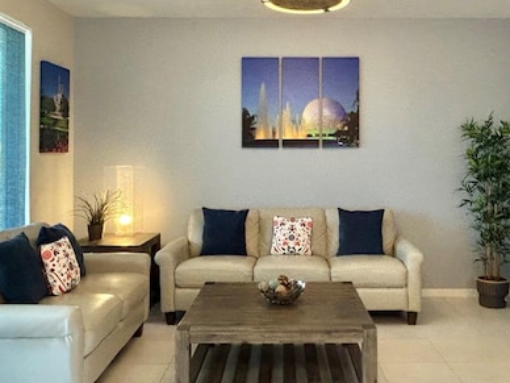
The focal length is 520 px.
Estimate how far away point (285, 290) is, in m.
3.256
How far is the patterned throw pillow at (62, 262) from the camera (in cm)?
343.6
